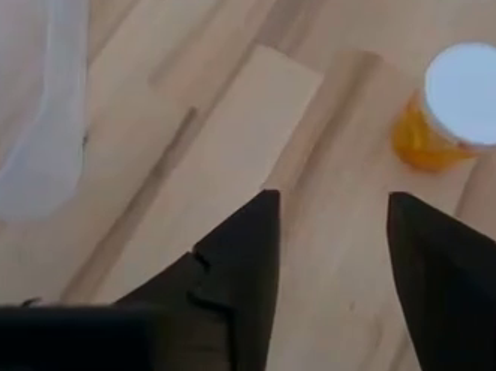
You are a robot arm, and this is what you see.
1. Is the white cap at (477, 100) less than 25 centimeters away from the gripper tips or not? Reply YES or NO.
YES
